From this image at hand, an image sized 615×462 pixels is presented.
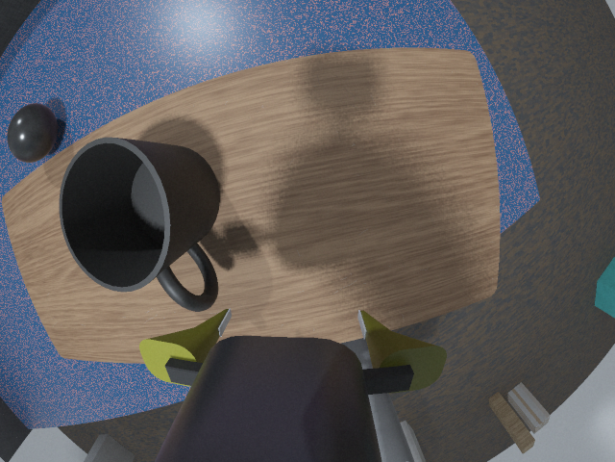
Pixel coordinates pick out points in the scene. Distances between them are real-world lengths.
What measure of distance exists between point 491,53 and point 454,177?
1.492m

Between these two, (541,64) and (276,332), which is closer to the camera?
(276,332)

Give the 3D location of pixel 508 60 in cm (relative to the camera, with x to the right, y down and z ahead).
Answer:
(115.0, -97.4, 95.5)

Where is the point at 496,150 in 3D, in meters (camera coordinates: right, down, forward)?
(0.169, -0.072, 0.185)

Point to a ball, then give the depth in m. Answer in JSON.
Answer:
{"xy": [35, 134], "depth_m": 0.125}

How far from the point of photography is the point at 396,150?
18.4 cm

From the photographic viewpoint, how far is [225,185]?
0.185 m

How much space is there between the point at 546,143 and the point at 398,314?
1.742 m

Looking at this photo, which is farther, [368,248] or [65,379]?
[65,379]

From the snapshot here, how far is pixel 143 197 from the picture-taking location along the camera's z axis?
0.591 feet

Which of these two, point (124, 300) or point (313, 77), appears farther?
point (124, 300)

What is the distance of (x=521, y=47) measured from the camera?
3.044ft

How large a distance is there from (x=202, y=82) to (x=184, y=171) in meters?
0.087

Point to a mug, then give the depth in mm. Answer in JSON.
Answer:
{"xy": [132, 215], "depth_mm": 179}

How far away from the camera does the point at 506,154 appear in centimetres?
18.6

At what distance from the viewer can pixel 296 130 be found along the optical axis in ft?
0.584

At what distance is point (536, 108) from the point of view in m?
1.022

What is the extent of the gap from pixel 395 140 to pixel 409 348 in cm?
15.2

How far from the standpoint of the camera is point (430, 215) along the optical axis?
7.74 inches
